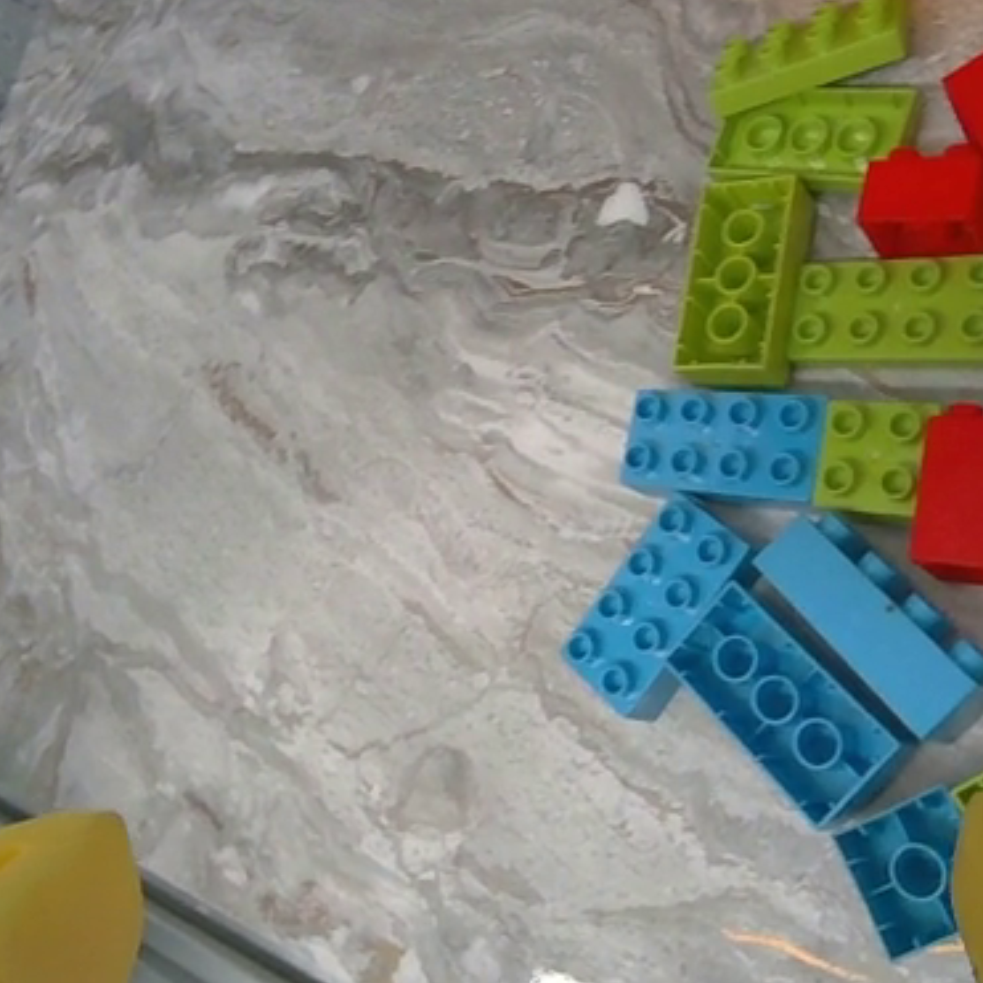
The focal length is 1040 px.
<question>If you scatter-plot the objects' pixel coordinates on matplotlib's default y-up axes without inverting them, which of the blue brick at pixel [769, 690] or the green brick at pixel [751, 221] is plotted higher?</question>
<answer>the blue brick</answer>
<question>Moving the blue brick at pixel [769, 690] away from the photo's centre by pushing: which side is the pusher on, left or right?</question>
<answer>left</answer>
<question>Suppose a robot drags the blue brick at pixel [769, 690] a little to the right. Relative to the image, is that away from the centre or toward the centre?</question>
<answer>away from the centre</answer>
